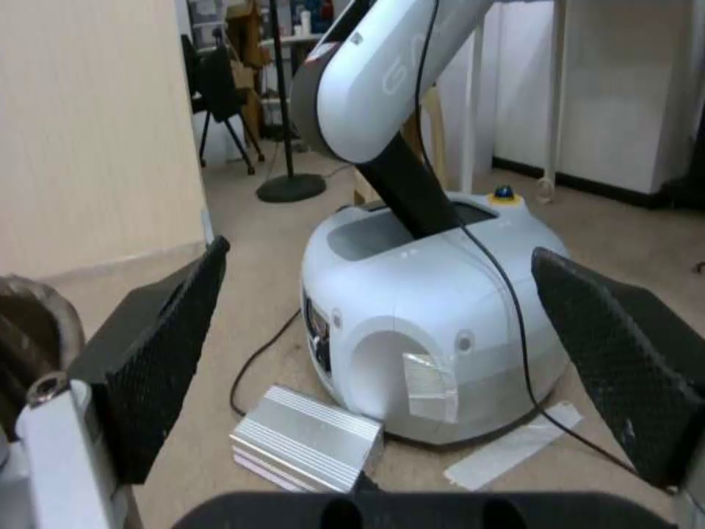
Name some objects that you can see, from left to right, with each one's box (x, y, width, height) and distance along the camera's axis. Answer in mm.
1. black office chair: [181, 35, 83, 140]; 2137 mm
2. silver metal box: [231, 386, 152, 106]; 599 mm
3. cardboard box: [231, 60, 24, 29]; 3271 mm
4. black round stand base: [256, 173, 70, 30]; 1940 mm
5. white table: [259, 34, 65, 13]; 2794 mm
6. white mobile robot base: [302, 193, 266, 252]; 551 mm
7. white paper strip: [444, 402, 138, 89]; 573 mm
8. white table: [458, 0, 110, 203]; 1597 mm

